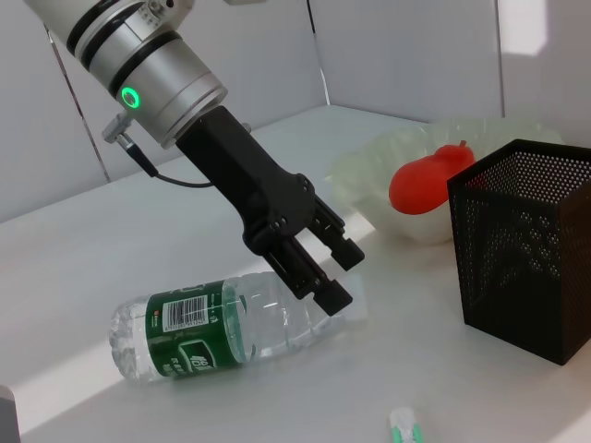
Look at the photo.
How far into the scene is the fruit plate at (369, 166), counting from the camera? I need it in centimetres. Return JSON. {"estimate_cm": 59.2}
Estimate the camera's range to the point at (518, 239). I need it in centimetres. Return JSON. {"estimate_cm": 31.5}
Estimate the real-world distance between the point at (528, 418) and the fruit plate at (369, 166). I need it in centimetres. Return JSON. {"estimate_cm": 33.5}
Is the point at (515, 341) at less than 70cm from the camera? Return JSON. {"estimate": true}
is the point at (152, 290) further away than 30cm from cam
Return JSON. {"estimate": true}
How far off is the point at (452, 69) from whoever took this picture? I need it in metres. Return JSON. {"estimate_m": 0.703}
